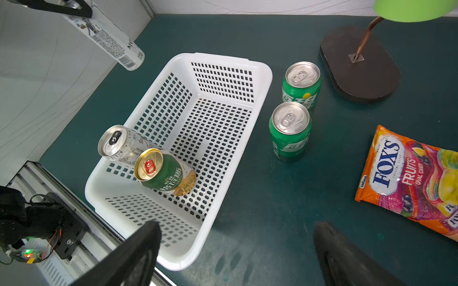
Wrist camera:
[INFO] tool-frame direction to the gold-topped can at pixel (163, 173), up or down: down
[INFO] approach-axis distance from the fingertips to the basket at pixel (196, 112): 37.0 cm
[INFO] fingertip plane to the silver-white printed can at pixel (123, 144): 16.6 cm
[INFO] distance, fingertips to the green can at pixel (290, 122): 19.5 cm
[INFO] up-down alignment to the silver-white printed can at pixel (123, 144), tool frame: down 3.4 cm
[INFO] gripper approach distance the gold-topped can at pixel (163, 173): 15.2 cm
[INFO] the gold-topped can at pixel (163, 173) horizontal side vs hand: left
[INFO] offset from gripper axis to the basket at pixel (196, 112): left 10.5 cm; down 4.8 cm
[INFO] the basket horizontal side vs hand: left
